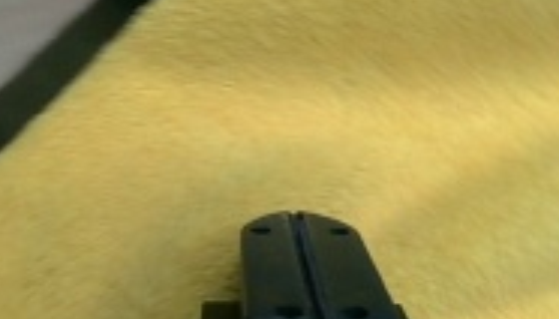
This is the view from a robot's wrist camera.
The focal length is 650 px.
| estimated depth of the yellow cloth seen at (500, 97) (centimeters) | 17.5 |
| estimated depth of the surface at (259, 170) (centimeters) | 14.3 |
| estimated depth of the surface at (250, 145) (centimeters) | 14.6 |
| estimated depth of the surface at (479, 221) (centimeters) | 14.9 |
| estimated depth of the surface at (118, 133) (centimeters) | 13.8 |
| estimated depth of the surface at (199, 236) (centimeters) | 12.8 |
